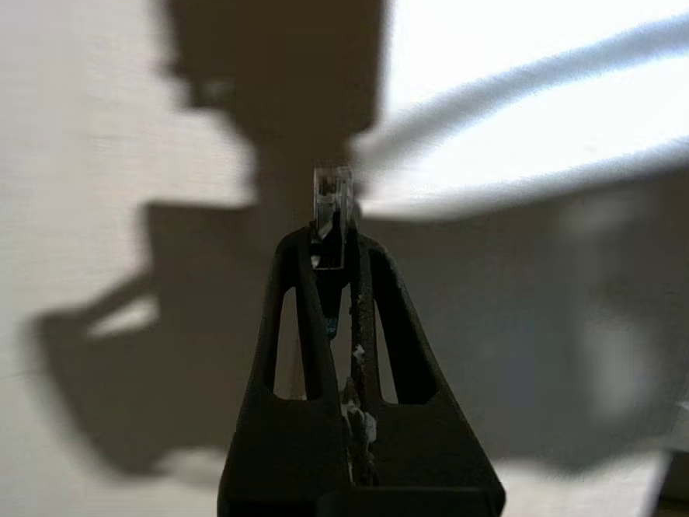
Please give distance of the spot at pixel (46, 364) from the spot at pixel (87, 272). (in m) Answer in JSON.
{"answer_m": 0.057}
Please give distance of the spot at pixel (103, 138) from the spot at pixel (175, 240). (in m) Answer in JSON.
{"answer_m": 0.042}
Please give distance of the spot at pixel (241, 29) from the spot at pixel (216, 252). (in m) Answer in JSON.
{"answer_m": 0.073}
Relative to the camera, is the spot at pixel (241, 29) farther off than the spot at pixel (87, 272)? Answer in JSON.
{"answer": false}
